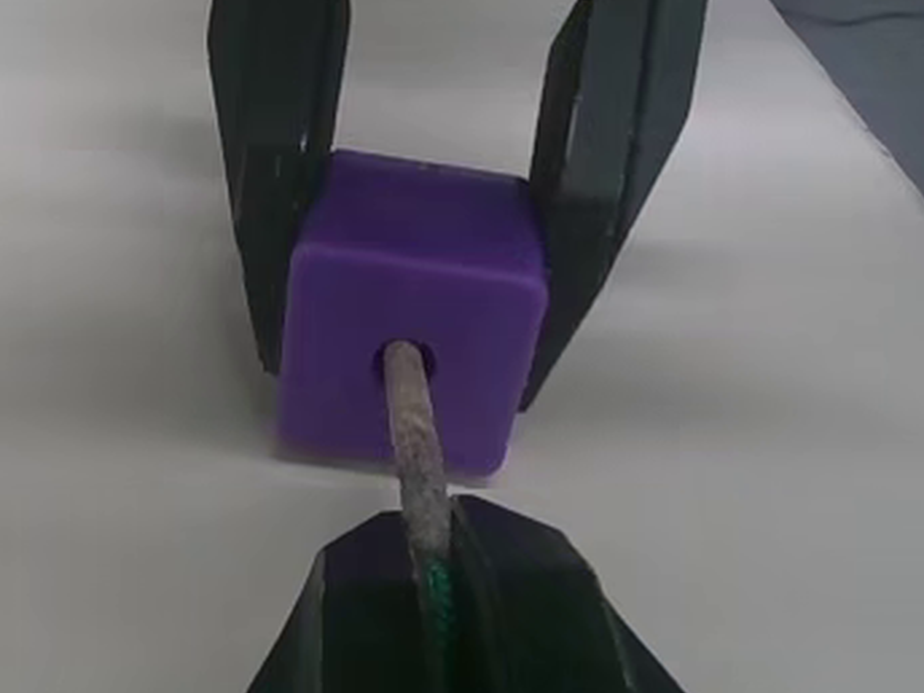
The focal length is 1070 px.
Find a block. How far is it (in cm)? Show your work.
Position in the image: (412, 312)
Endpoints: (287, 297), (539, 337)
Apparent span = sqrt((539 - 287)^2 + (337 - 297)^2) = 255 px
Actual span ≈ 2.9 cm
Distance = focal length * actual span / apparent span = 1070 * 2.9 / 255 = 12.2 cm
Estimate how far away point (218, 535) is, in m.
0.126
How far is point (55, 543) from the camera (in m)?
0.124
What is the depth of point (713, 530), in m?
0.133
